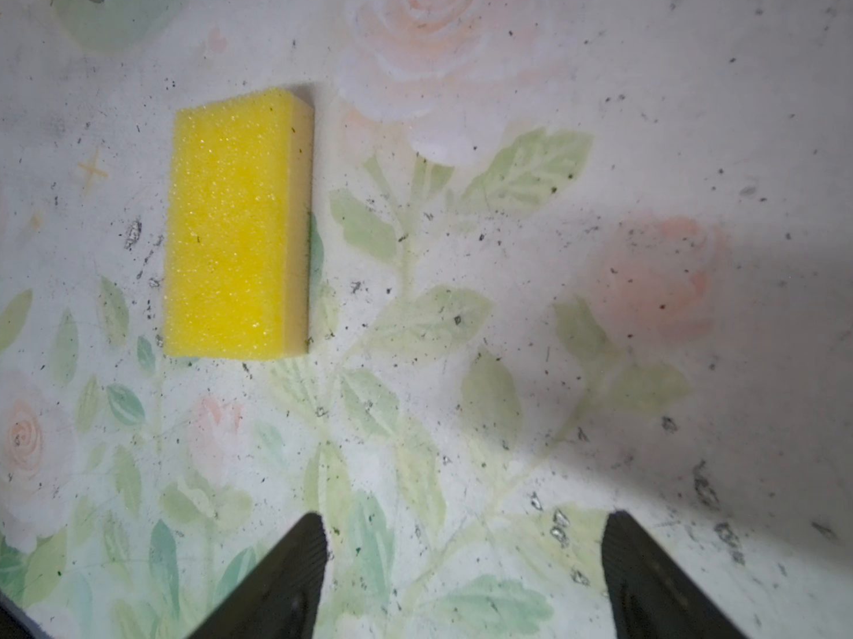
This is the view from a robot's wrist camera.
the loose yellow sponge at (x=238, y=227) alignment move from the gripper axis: left: 10 centimetres; up: 4 centimetres
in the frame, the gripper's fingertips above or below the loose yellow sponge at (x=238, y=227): below
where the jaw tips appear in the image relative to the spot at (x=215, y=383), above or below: below
